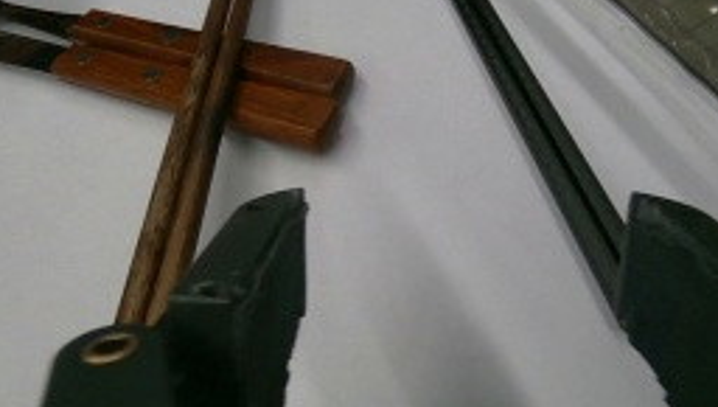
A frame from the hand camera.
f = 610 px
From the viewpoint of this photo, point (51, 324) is 16.4 cm away.
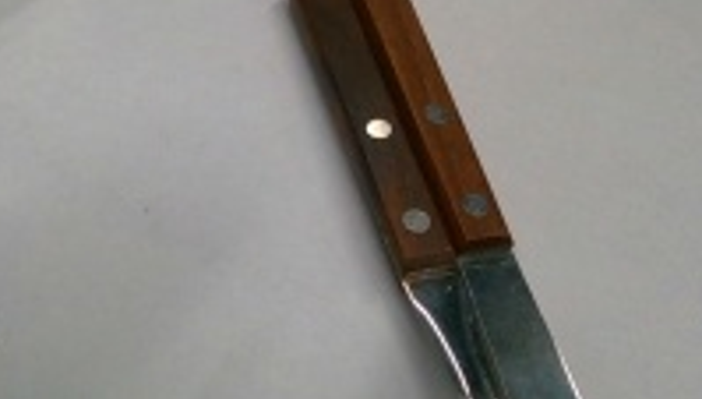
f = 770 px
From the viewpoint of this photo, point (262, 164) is 18.3 cm away.
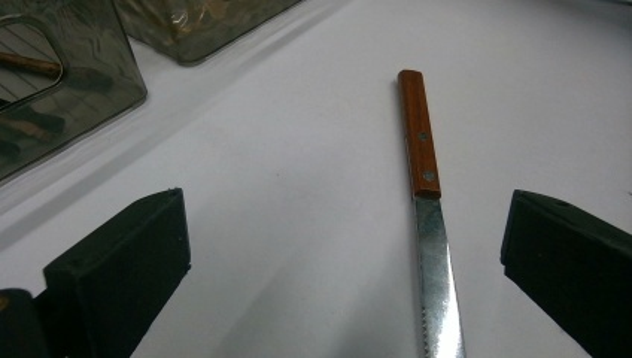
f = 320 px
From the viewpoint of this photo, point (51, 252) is 13.1 cm away.
